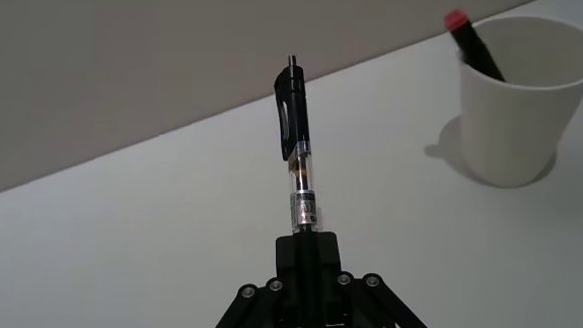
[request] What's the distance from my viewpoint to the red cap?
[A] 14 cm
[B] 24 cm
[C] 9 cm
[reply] B
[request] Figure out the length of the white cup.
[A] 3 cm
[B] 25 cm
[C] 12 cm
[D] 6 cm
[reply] C
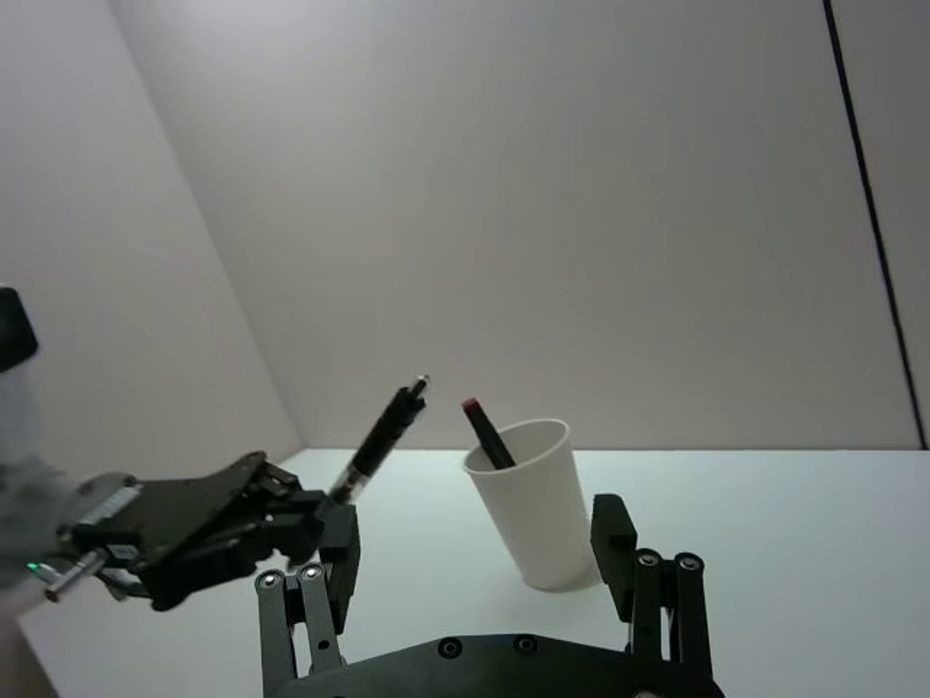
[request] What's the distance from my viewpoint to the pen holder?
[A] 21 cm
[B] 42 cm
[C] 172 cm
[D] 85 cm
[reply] B
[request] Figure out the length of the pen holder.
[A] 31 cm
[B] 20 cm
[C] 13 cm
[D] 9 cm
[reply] C
